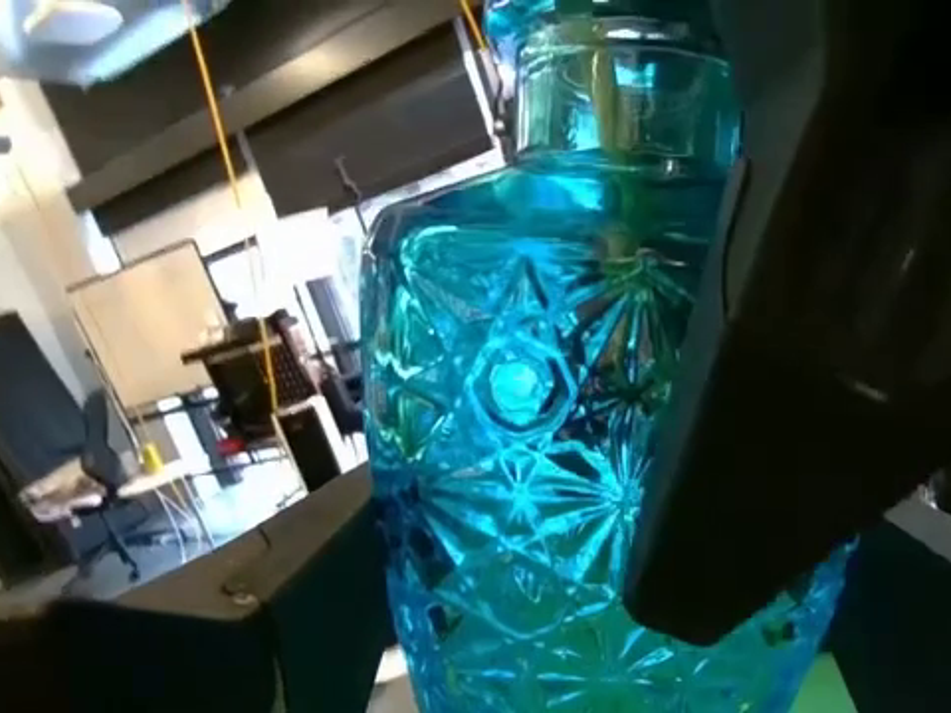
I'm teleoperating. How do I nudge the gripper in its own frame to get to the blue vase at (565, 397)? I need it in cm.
left: 0.8 cm, up: 2.6 cm and back: 2.7 cm
